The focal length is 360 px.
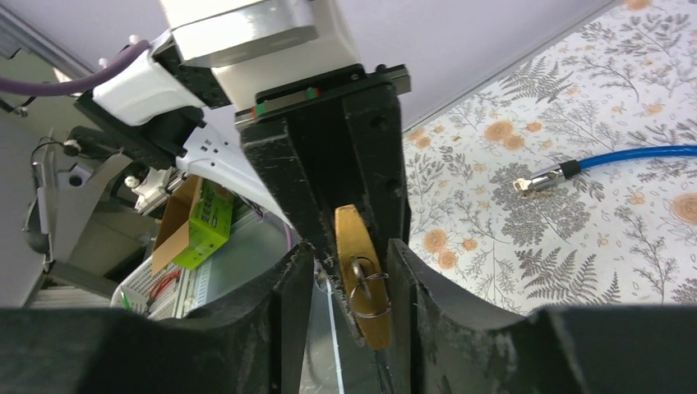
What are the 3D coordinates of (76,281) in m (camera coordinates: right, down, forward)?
(-1.569, 0.457, 2.005)

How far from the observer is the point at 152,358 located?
0.035 meters

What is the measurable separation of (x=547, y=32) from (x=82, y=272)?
8.296 feet

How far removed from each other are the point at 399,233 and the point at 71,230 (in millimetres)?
2618

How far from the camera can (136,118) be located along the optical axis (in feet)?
1.250

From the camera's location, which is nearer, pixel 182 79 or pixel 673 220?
pixel 182 79

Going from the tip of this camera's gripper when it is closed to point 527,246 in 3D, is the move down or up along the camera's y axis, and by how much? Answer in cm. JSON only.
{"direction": "down", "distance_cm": 4.2}

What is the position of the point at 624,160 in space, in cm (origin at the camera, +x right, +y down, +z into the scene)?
(35.1, -5.2, 45.3)

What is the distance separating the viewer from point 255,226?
869 mm

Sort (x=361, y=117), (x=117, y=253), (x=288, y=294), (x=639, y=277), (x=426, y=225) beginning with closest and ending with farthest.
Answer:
1. (x=288, y=294)
2. (x=361, y=117)
3. (x=639, y=277)
4. (x=426, y=225)
5. (x=117, y=253)

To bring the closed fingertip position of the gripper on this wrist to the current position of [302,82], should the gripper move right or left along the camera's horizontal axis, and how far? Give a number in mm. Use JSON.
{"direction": "left", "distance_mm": 20}

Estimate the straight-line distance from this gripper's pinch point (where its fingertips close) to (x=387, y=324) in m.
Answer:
0.043

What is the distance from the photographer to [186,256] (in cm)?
86.9

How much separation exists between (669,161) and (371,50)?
0.498 metres

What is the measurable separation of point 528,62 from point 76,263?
8.990 ft

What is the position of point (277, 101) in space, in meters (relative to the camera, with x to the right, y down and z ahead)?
(-0.031, -0.042, 0.150)

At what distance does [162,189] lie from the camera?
4.264 feet

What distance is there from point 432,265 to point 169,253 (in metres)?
0.590

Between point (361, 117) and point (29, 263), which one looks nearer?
point (361, 117)

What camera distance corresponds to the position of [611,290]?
0.387 metres

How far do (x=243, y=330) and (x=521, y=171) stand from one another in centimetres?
55.0

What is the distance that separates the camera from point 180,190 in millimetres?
978

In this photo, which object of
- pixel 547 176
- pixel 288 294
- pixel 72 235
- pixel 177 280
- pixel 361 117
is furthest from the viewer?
pixel 72 235

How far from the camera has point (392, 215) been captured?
0.554 ft

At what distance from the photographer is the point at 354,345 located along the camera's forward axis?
1.727 ft

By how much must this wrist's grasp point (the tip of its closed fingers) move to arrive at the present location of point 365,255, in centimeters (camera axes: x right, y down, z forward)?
(0.7, 0.7, 1.3)

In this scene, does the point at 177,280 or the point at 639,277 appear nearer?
the point at 639,277
